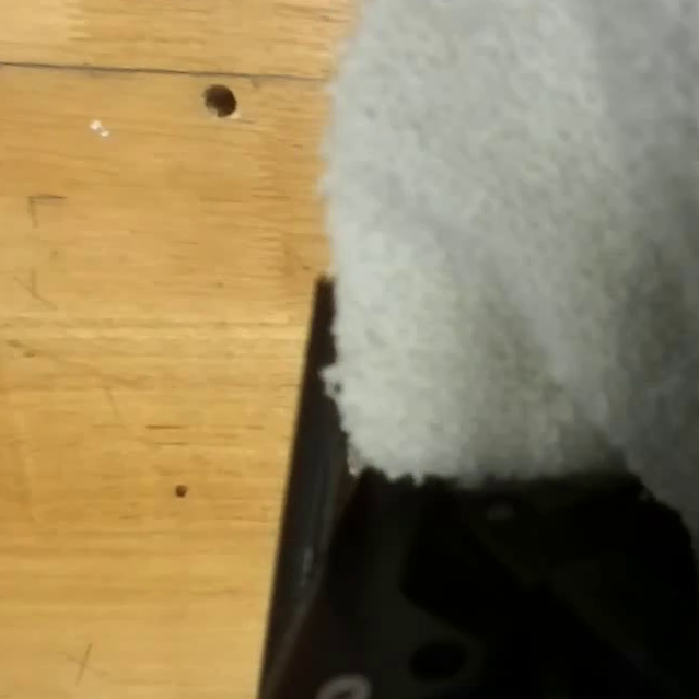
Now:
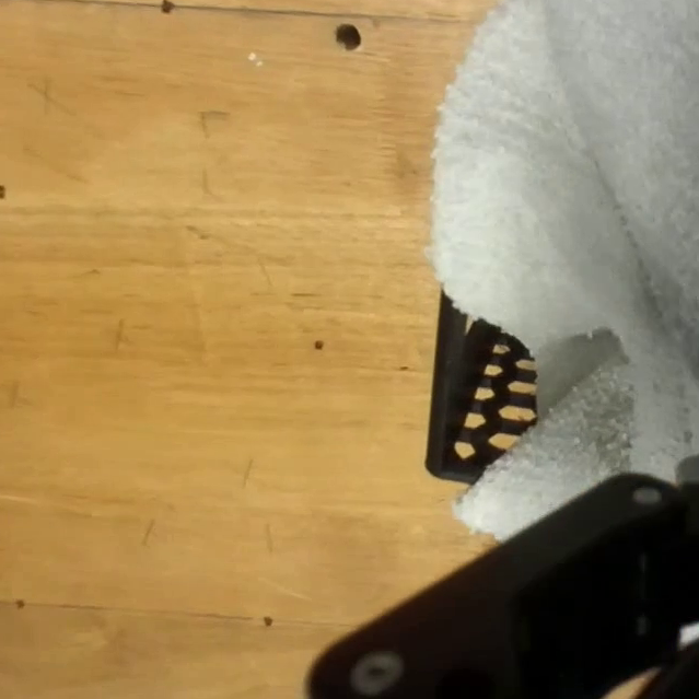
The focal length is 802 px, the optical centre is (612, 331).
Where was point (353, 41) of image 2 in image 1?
[227, 105]
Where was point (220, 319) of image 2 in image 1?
[50, 460]
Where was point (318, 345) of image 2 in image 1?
[180, 490]
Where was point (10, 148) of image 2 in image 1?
out of view
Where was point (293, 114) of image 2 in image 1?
[149, 197]
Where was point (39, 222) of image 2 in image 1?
out of view
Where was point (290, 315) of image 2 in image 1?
[143, 453]
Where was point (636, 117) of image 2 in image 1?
[566, 141]
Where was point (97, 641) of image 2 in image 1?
out of view
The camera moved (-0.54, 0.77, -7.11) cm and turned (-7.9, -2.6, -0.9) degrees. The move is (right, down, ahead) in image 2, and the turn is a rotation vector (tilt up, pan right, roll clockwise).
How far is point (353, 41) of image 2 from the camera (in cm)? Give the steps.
Match in image 1: (227, 105)
Lens distortion: small
Corrected for the turn = (227, 105) rotated by (7.9, 2.6, 0.9) degrees = (257, -20)
Parallax in x = 257 - 353 = -96 px
Pixels from centre = 257 - 612 = -355 px
Depth = (focal length * move right - pixels from centre * move ahead) / parallax = (802 * (-0.54) - (-355) * (-7.11)) / (-96) = (-433.08 - 2524.05) / (-96) = -2957.13 / (-96) = 30.8 cm
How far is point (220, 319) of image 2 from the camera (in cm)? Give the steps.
Match in image 1: (50, 460)
Lens distortion: small
Corrected for the turn = (50, 460) rotated by (7.9, 2.6, 0.9) degrees = (108, 338)
Parallax in x = 108 - 220 = -112 px
Pixels from centre = 108 - 612 = -504 px
Depth = (focal length * move right - pixels from centre * move ahead) / parallax = (802 * (-0.54) - (-504) * (-7.11)) / (-112) = (-433.08 - 3583.44) / (-112) = -4016.52 / (-112) = 35.9 cm
